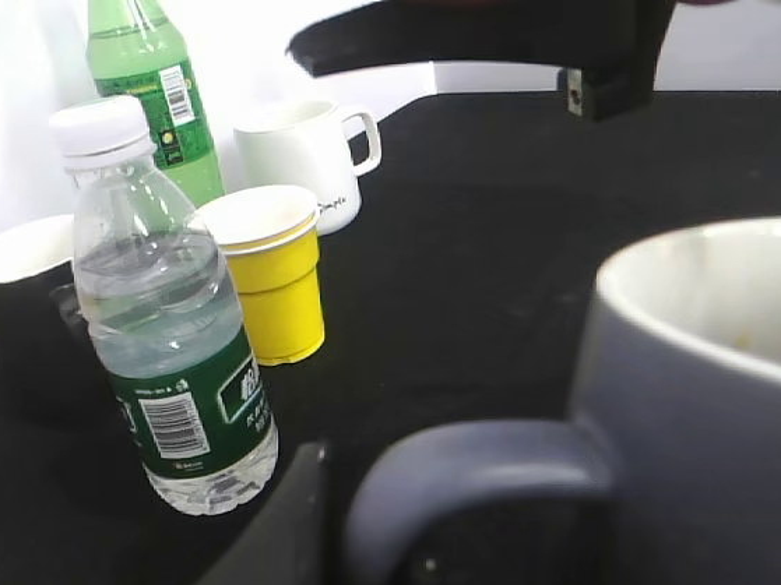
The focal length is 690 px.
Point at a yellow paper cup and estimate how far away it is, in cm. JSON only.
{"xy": [270, 272], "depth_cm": 35.8}
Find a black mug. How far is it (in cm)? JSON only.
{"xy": [18, 307], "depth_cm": 34.3}
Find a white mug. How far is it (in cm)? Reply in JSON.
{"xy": [305, 159], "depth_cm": 52.2}
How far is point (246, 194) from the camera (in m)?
0.41
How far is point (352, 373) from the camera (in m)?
0.37
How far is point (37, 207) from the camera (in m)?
0.47
